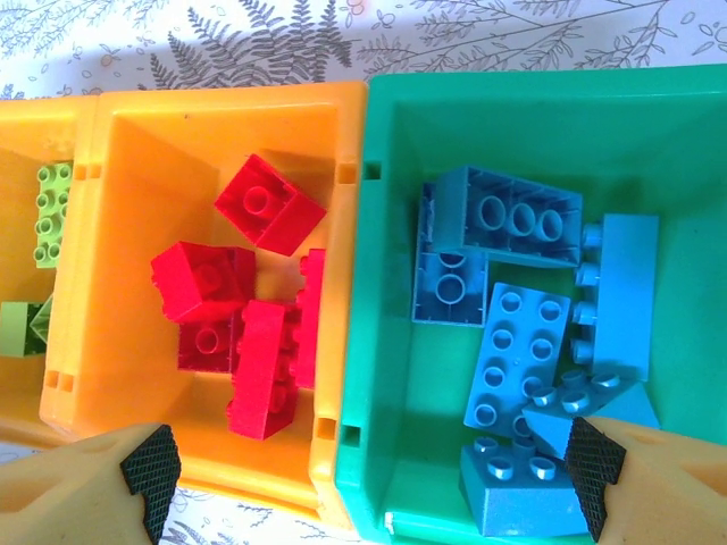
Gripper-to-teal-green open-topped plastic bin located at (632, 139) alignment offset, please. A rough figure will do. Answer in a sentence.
Aligning the claw with the teal-green open-topped plastic bin in the tool frame takes 95 mm to the right and 48 mm up.

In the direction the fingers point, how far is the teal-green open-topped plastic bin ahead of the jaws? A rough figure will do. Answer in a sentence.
For the fingertips to be even with the teal-green open-topped plastic bin, the arm must advance 93 mm.

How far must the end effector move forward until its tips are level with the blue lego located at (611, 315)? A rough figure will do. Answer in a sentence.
For the fingertips to be even with the blue lego located at (611, 315), the arm must advance 75 mm.

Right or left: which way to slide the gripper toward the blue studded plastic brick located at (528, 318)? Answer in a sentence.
Compared with the jaws, the blue studded plastic brick located at (528, 318) is off to the right.

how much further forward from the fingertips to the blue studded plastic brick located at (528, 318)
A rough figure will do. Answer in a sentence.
Along the tool axis, the blue studded plastic brick located at (528, 318) sits beyond the tool tip by 90 mm.

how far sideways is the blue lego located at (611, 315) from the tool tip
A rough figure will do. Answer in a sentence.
To be in line with the blue lego located at (611, 315), the fingertips should slide 93 mm to the right.

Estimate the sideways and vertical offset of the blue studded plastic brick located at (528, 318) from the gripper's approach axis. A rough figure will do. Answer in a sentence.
The in-plane displacement from the gripper axis to the blue studded plastic brick located at (528, 318) amounts to 67 mm to the right and 24 mm down.

